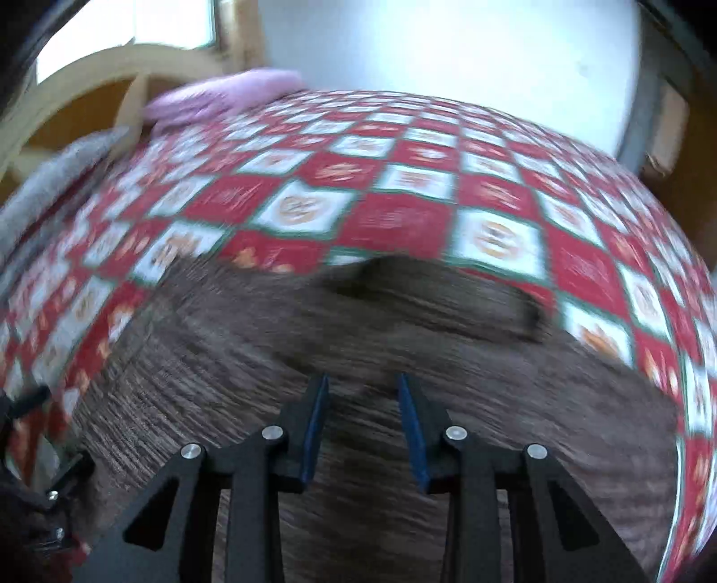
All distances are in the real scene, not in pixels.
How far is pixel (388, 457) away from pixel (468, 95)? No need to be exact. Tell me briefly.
175 centimeters or so.

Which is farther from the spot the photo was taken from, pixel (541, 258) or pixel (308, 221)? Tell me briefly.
It would be pixel (308, 221).

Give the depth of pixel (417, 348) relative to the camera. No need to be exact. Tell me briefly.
It's roughly 15 centimeters from the lens.

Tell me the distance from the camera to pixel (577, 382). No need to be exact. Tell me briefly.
About 12 centimeters from the camera.

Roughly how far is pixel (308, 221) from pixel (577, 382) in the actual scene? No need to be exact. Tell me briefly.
They're about 24 centimeters apart.

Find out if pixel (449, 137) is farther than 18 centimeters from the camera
yes

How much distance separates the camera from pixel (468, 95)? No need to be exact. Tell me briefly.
About 113 centimeters.

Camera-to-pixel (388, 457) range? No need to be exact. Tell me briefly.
I'd say 11 centimeters.

